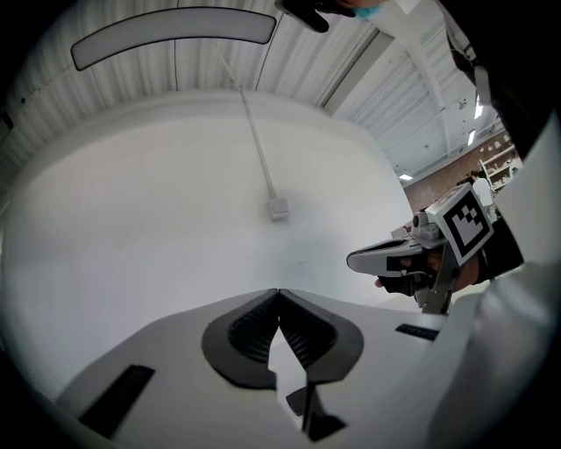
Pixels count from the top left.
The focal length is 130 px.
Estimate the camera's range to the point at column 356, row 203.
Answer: 840 millimeters.
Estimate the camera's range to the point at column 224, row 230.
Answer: 507 millimeters.
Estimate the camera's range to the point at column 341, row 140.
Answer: 1056 millimeters.
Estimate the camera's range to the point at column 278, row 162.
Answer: 695 millimeters.
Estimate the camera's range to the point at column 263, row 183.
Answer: 625 millimeters.
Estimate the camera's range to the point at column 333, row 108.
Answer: 1103 millimeters.
